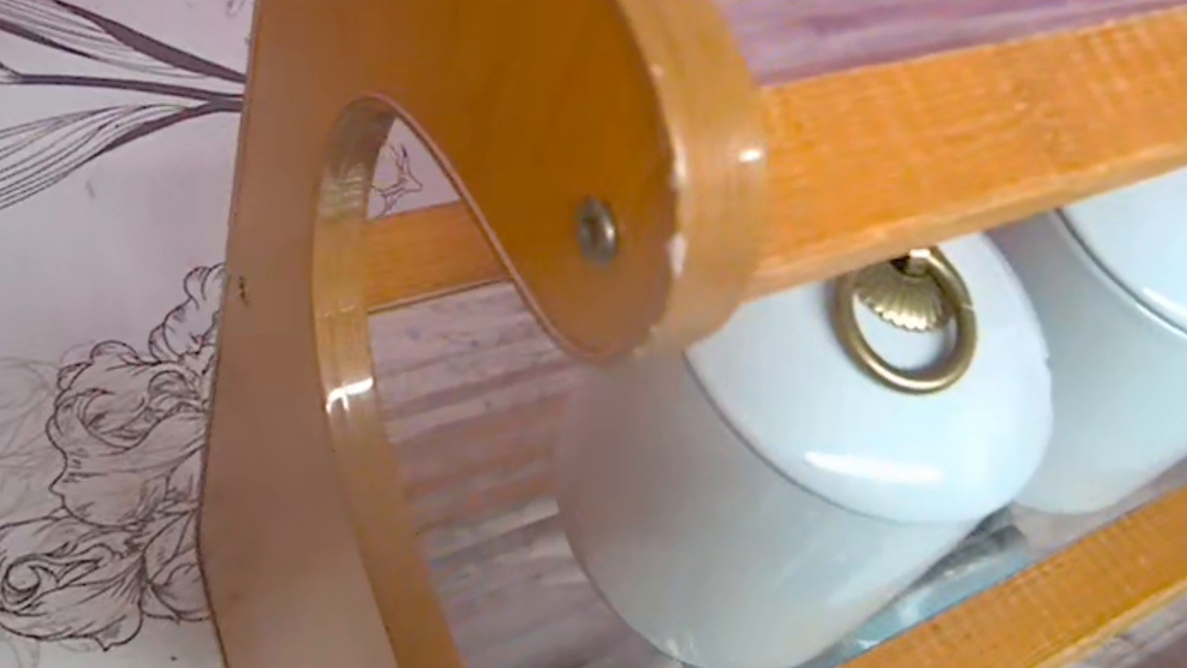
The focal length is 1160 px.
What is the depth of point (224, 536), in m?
0.321
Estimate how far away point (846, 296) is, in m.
0.184
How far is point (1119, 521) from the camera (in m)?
0.295
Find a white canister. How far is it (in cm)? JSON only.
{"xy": [787, 464], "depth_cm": 18.1}
